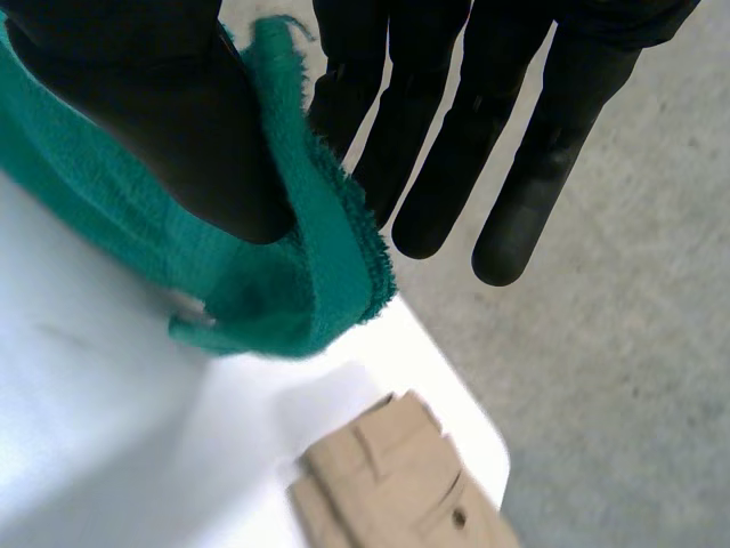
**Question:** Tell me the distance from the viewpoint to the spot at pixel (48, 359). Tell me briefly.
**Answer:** The depth is 29.6 cm.

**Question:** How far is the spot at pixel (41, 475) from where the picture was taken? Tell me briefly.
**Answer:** The depth is 26.1 cm.

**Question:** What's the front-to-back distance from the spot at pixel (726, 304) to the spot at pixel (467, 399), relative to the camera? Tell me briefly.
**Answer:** My estimate is 16.1 cm.

